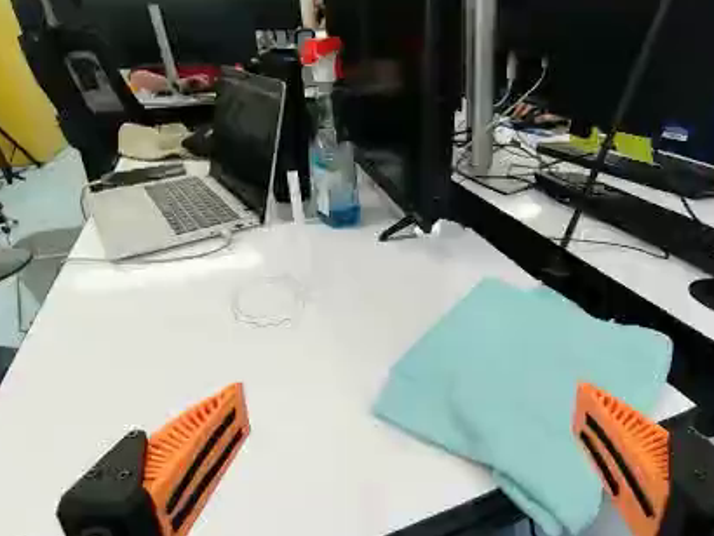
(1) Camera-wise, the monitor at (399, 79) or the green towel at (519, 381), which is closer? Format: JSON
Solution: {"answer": "green towel"}
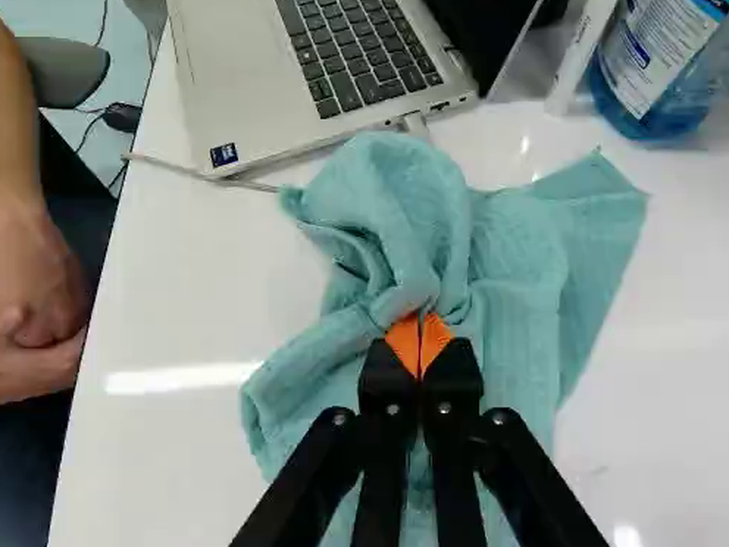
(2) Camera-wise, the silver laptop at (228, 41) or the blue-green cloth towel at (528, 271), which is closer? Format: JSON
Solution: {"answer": "blue-green cloth towel"}
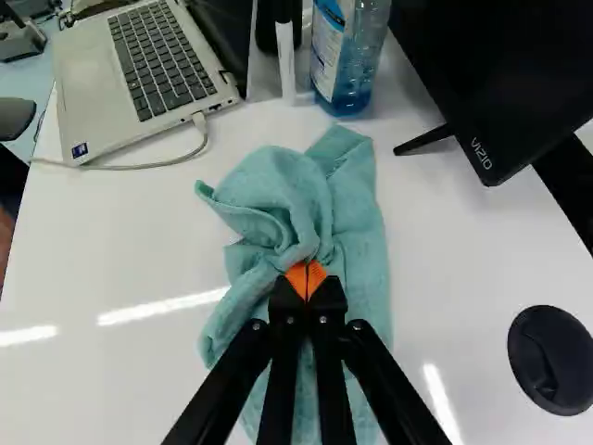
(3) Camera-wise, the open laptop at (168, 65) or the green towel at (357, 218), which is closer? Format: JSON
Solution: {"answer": "green towel"}
